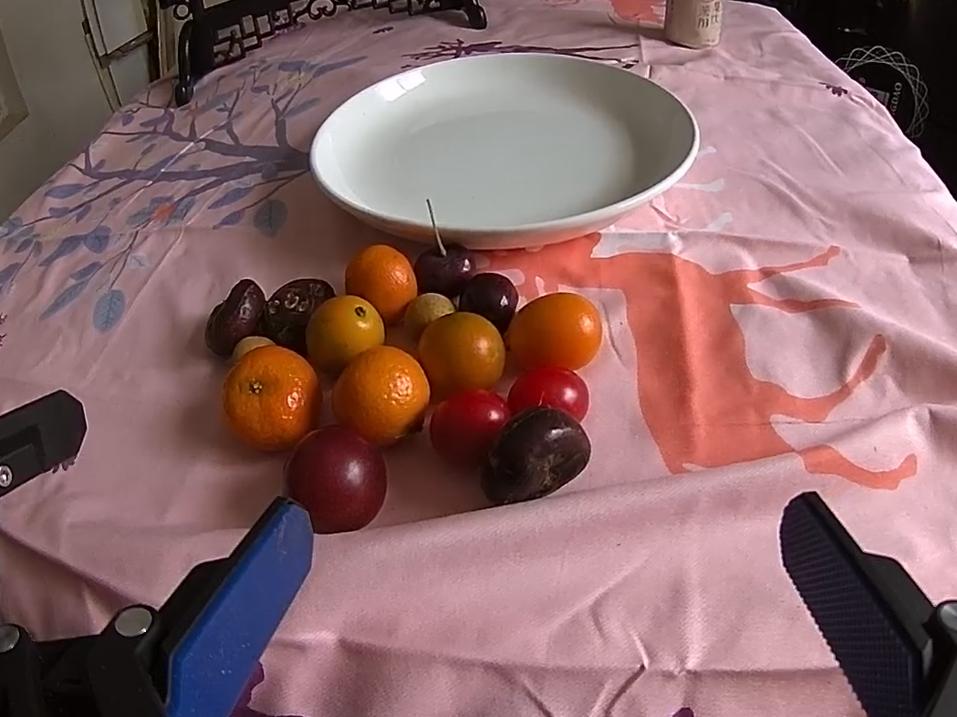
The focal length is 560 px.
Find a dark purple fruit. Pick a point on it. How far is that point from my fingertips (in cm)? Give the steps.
Where the fingertips would meet: pixel (554, 495), depth ≈ 12.9 cm
Dark purple fruit: pixel (539, 451), depth ≈ 18.6 cm
Forward = object depth − fingertip depth = 18.6 − 12.9 = 5.7 cm
Right of the fingertips ≈ -0.4 cm
Down from the fingertips ≈ 0.0 cm
Distance = √(forward² + right² + down²) = √(5.7² + (-0.4)² + 0.0²) = 5.7 cm
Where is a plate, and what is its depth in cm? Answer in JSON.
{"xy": [524, 150], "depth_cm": 37.0}
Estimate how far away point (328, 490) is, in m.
0.177
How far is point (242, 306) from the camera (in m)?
0.244
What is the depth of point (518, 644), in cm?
16.0
